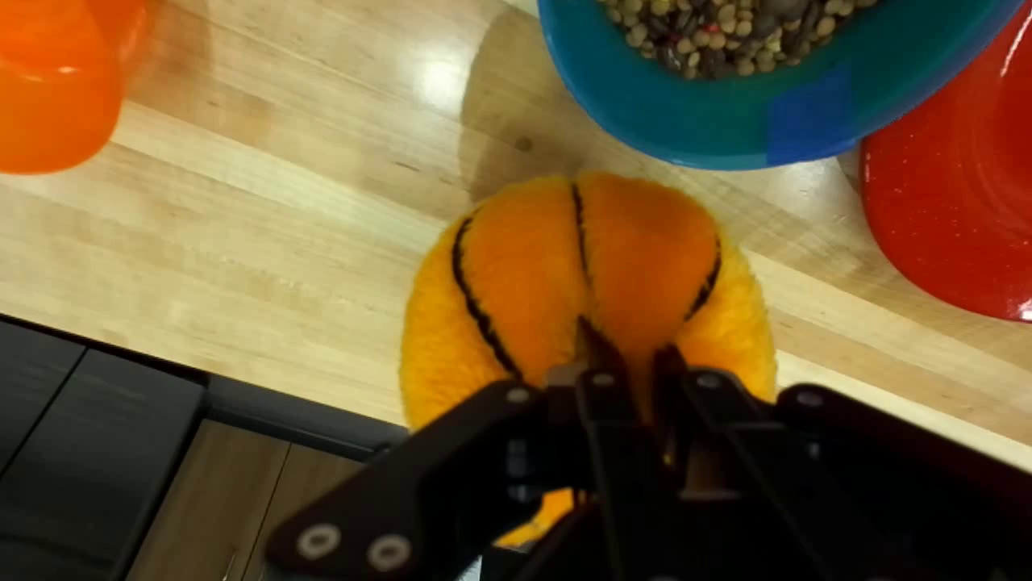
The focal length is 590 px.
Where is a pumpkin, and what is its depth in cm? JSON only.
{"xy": [532, 265], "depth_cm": 15.9}
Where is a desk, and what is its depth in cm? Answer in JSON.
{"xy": [283, 242], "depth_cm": 29.9}
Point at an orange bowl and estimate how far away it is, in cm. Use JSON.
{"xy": [56, 112], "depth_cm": 22.3}
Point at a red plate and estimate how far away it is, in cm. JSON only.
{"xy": [960, 226], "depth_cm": 24.6}
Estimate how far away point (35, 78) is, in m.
0.229
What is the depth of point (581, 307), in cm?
15.1
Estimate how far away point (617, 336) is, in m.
0.146
